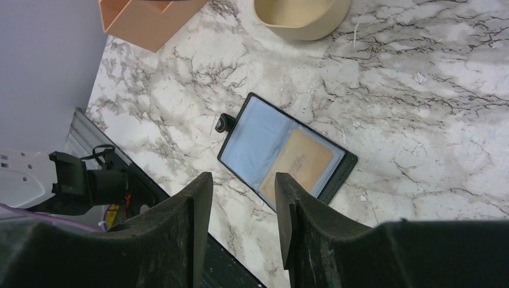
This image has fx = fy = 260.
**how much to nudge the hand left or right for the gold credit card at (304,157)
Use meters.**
right 0.060 meters

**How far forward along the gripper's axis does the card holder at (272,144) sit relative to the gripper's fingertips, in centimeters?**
11.5 centimeters

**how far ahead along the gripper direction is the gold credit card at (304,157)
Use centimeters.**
8.9 centimeters

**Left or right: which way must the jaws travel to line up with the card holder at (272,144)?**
right

